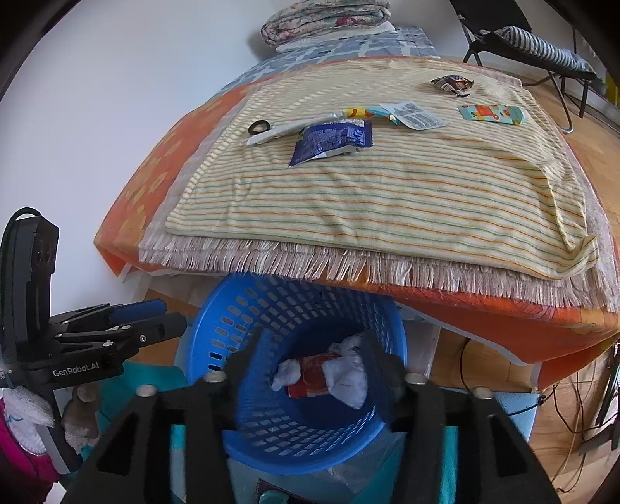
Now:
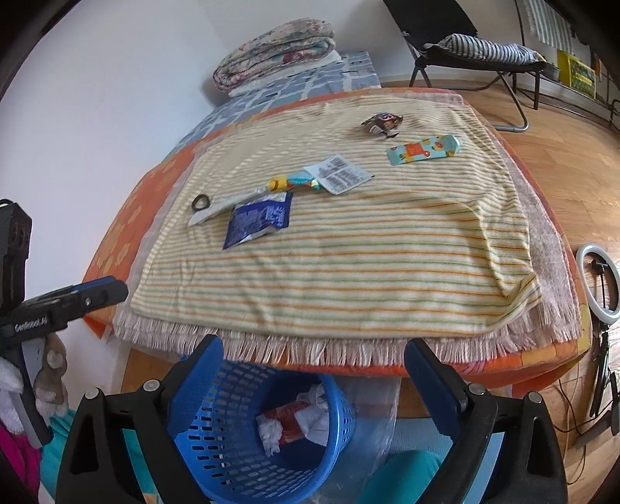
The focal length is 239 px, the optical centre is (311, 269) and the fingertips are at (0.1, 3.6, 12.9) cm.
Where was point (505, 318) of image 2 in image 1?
[571, 268]
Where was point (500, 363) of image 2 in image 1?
[565, 313]
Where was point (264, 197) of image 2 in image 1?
[341, 120]
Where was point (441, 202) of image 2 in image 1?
[514, 156]
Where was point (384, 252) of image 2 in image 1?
[467, 187]
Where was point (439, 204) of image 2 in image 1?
[512, 158]
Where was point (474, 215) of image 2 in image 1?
[543, 175]
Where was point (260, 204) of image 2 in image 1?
[339, 125]
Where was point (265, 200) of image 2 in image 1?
[343, 122]
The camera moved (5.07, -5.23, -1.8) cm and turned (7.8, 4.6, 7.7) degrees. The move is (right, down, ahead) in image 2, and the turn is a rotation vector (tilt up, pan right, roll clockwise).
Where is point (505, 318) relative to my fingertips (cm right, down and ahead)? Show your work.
Match in image 1: (571, 268)
Lens distortion: too large to triangulate
Estimated depth ~ 14.1 cm
Right of the camera ~ 15.4 cm
Down from the camera ~ 3.9 cm
From the fingertips = (right, down, depth) - fingertips = (15.4, 3.9, 14.1) - (0.1, 3.6, 12.9) = (15.3, 0.3, 1.2) cm
Would the fingertips close on that exact spot? no
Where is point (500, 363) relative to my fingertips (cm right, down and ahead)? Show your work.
Match in image 1: (565, 313)
Lens distortion: too large to triangulate
Estimated depth ~ 13.7 cm
Right of the camera ~ 15.2 cm
Down from the camera ~ 7.5 cm
From the fingertips = (right, down, depth) - fingertips = (15.2, 7.5, 13.7) - (0.1, 3.6, 12.9) = (15.1, 3.9, 0.8) cm
Would the fingertips close on that exact spot? no
